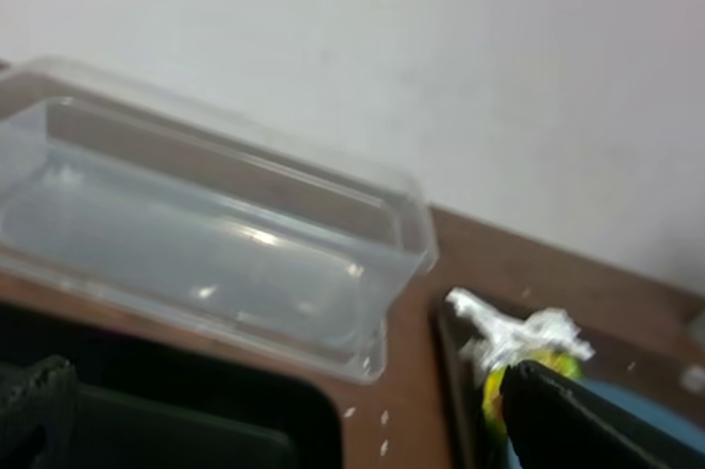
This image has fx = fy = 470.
Lining up with the black tray at (187,414) — what's the left/right and up/down move for the gripper? Tell me briefly. 58 millimeters to the left and 142 millimeters down, roughly.
What's the along-axis gap between the gripper tips and the black tray at (187,414)? Tell me briefly. Approximately 118 millimeters.
